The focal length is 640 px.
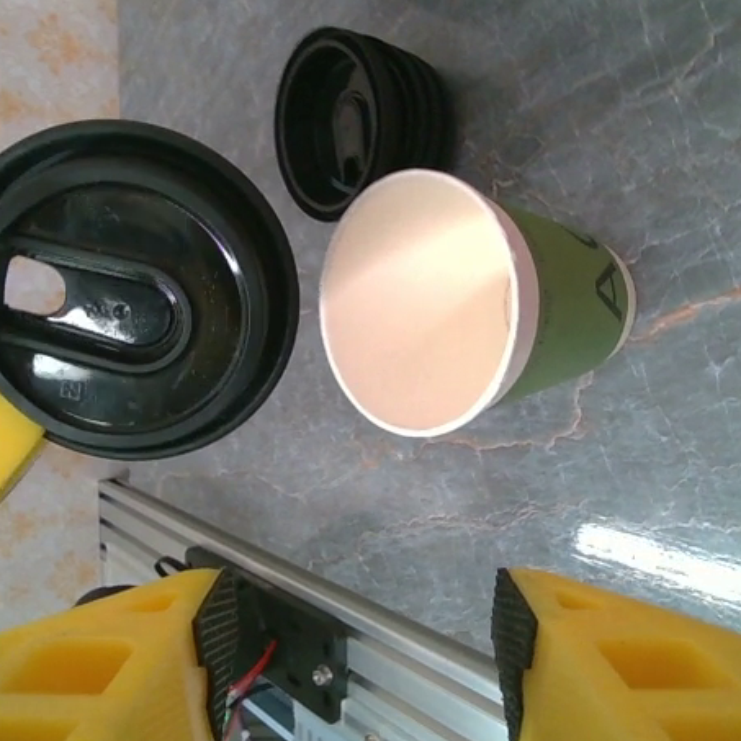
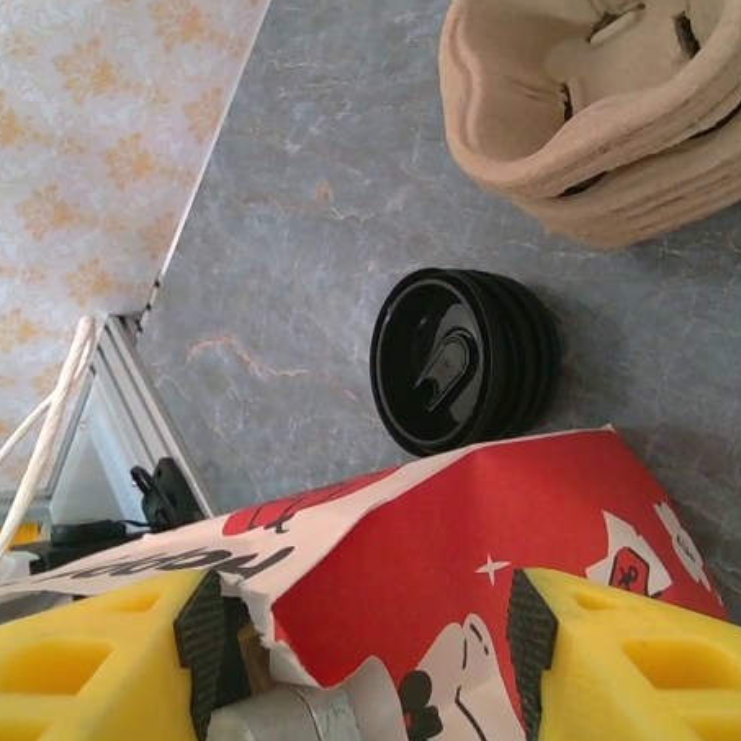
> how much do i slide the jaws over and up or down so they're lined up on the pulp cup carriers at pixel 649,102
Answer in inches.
right 3.1 and up 2.3
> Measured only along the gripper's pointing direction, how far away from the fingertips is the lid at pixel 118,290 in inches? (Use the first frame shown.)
3.1
